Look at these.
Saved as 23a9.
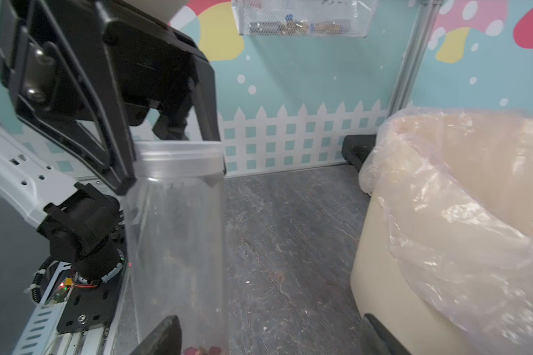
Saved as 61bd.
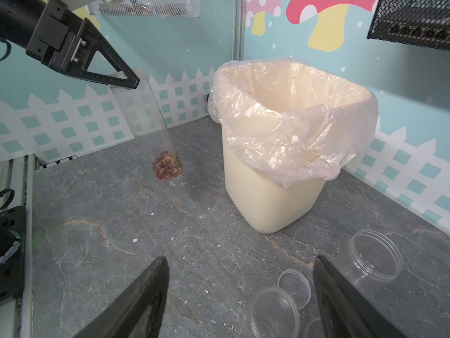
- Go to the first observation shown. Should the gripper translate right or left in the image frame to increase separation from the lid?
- right
